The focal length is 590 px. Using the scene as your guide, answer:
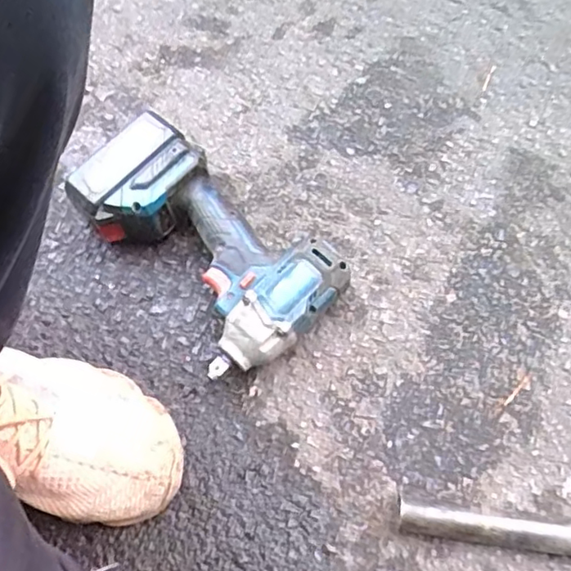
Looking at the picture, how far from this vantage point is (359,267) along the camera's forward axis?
1.829ft

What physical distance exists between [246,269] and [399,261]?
15.0 cm

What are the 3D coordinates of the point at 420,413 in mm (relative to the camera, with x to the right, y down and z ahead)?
(114, 109, 502)

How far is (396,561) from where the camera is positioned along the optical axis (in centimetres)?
45.7

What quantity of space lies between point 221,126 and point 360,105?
14.9 cm

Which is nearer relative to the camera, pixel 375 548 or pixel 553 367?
pixel 375 548

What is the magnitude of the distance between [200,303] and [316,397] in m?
0.139

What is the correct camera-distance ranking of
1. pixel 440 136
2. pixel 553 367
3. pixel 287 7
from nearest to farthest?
pixel 553 367 → pixel 440 136 → pixel 287 7

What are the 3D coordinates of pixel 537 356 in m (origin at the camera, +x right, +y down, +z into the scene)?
(0.220, 0.062, 0.518)

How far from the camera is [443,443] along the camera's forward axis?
49.2 cm

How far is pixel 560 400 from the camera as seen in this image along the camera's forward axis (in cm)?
50.2

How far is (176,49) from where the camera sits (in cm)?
65.9

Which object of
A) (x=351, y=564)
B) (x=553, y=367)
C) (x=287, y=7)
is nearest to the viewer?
(x=351, y=564)

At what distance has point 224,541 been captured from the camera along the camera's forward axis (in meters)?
0.466

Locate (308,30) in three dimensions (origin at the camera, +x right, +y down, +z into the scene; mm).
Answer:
(26, -289, 674)

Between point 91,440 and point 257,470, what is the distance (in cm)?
13.7

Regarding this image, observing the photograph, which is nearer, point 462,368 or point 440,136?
point 462,368

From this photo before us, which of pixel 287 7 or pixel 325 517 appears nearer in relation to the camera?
pixel 325 517

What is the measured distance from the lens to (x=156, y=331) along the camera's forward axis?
0.539 meters

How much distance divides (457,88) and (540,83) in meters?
0.086

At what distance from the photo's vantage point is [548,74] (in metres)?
0.637

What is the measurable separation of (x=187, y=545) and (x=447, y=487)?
0.703 feet

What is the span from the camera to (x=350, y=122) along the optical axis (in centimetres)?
62.3
